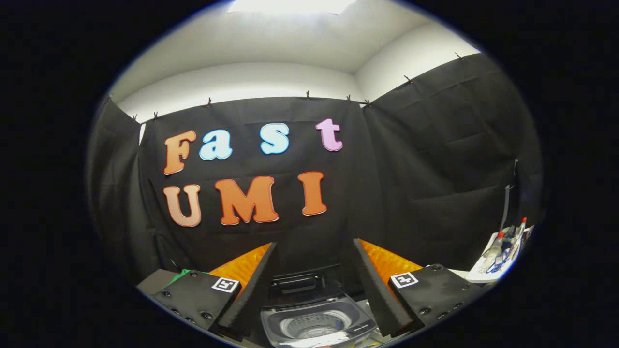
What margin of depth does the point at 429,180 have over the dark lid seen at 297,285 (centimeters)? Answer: Around 13.7 centimetres deeper.
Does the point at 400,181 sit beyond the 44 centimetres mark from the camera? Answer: yes
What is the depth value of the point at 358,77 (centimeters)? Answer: Roughly 156.3 centimetres.
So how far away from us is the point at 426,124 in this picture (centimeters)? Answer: Approximately 78.1 centimetres.
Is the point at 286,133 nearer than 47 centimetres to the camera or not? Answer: no
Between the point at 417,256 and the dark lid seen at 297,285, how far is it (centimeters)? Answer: Somewhere around 85.6 centimetres.
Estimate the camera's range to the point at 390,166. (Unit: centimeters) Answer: Around 111.4 centimetres.
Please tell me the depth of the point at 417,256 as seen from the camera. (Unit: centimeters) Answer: 79.1 centimetres or so.
